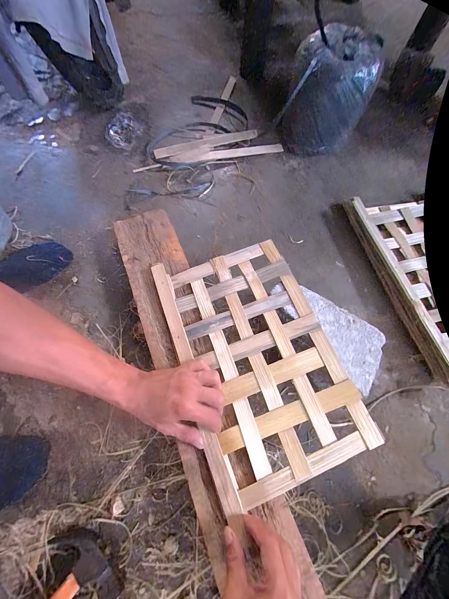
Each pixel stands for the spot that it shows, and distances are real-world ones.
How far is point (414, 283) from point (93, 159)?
78.2 cm

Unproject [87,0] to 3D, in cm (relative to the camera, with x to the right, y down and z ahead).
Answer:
(-22.8, -49.7, 38.3)

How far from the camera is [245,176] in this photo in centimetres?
58.9

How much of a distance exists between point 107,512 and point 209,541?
0.500ft

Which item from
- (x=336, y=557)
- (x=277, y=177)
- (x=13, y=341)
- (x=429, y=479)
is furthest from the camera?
(x=277, y=177)

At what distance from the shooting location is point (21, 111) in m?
0.635

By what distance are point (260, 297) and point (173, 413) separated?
0.719 feet

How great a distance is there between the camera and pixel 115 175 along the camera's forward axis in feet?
1.898

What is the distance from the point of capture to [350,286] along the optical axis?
1.541 ft

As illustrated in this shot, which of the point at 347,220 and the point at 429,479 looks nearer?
the point at 429,479

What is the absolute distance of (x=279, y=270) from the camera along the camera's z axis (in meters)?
0.405

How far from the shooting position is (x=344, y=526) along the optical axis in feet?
1.066

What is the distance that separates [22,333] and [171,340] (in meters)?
0.190

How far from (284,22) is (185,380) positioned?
4.375 ft

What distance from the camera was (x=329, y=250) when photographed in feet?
1.646

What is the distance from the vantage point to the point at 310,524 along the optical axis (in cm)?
32.1

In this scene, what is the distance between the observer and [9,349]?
0.741ft

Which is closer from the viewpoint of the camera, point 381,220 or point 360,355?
point 360,355

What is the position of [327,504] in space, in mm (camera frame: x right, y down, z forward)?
(150, 298, 334)

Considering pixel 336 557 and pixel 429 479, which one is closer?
pixel 336 557

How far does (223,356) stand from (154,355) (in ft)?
0.358

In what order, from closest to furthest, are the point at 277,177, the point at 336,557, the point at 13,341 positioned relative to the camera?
the point at 13,341 < the point at 336,557 < the point at 277,177

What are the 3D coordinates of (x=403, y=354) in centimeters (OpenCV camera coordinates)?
(32.9, 10.0, 42.2)
